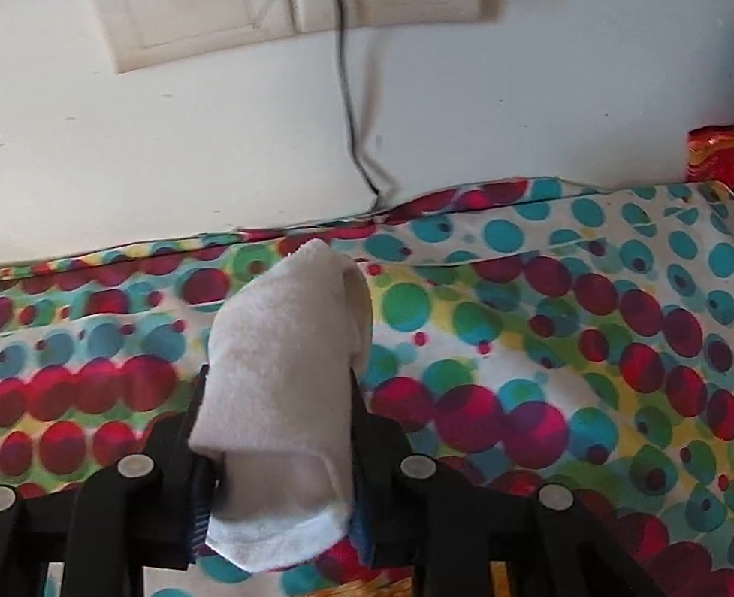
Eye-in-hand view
Find the depth of the dotted sheet near x=622, y=375. Report lengths in inches. Answer: roughly 8.0 in
What is the true 3D distance from the rolled white cloth near x=288, y=383 to the dotted sheet near x=622, y=375 in inches? Answer: roughly 7.3 in
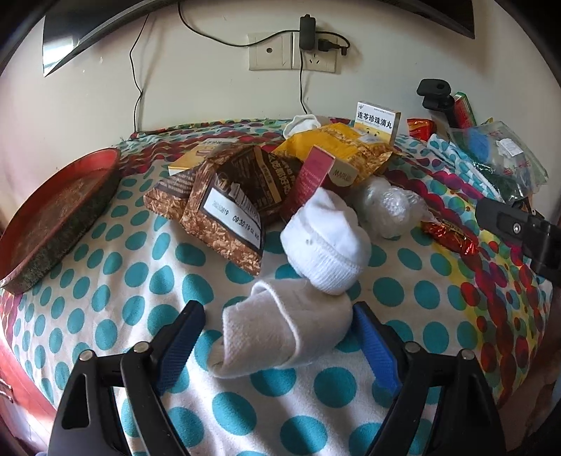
Find the depth of the brown snack bag near x=228, y=207. Report lengths in inches. Answer: roughly 5.2 in
What is the true 3D distance from the rolled white sock near x=326, y=242 to the maroon carton near x=316, y=175 in inches? Answer: roughly 2.3 in
